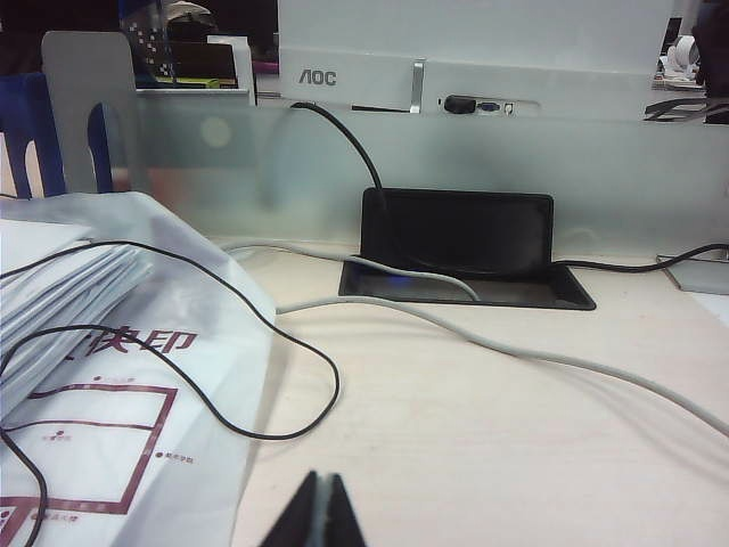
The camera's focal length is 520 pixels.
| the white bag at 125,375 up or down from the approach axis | down |
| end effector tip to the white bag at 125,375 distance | 30.0 cm |
